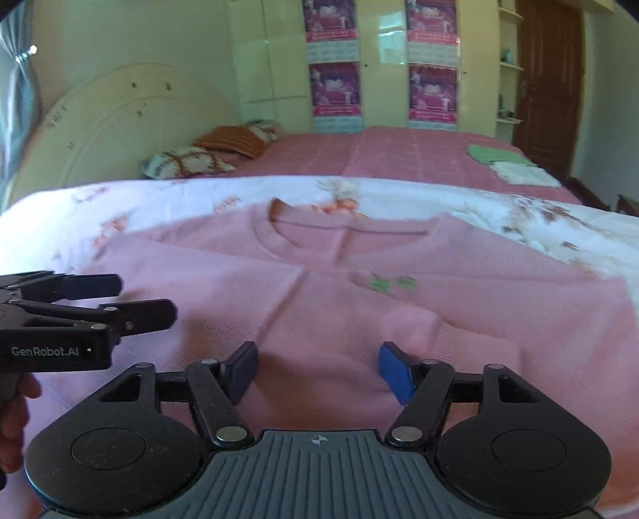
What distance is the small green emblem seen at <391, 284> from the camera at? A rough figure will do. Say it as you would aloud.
eight inches
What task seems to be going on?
Folding a pink top
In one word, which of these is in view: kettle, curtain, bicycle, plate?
Curtain
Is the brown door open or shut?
It looks shut
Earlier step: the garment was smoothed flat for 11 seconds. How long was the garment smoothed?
It was smoothed for 11 seconds.
